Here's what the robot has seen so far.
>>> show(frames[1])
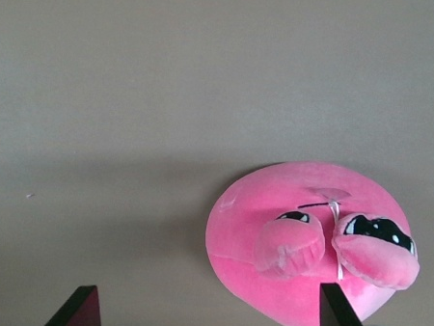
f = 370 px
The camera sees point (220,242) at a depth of 13.0 inches.
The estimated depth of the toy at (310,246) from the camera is 9.0 inches.
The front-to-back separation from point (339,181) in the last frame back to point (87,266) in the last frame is 4.6 inches.
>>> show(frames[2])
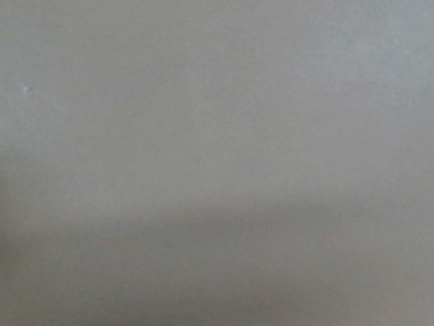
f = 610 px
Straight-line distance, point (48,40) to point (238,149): 8.2 inches.
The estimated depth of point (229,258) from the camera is 23.9 inches.
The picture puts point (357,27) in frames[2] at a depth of 22.1 inches.
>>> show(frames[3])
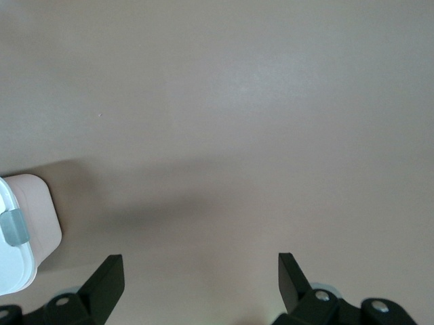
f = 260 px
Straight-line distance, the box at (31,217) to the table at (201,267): 15.3 inches.
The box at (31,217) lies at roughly 20.6 inches from the camera.
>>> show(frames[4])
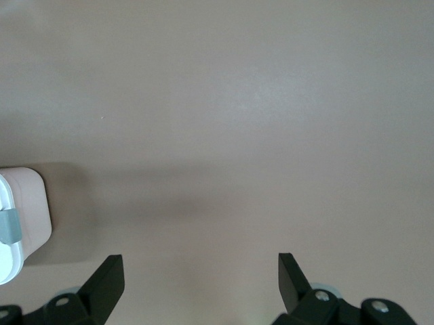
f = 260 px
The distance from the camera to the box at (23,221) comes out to 20.9 inches.
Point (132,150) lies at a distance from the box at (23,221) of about 10.2 inches.
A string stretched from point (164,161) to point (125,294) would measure 14.3 inches.
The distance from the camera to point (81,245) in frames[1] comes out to 17.2 inches.
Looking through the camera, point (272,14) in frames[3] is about 21.5 inches away.
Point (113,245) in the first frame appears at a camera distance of 17.1 inches.
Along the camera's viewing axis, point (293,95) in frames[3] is 22.6 inches out.
